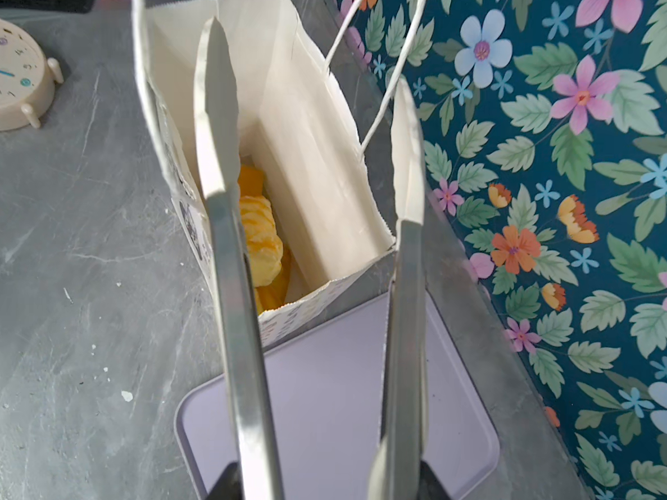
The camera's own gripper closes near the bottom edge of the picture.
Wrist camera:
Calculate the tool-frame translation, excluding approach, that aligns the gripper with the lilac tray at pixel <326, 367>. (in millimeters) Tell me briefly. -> Shift 8 millimeters to the right and 249 millimeters down.
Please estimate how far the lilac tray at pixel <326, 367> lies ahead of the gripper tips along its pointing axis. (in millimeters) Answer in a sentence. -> The approach-axis offset between the TCP and the lilac tray at pixel <326, 367> is 323 millimeters.
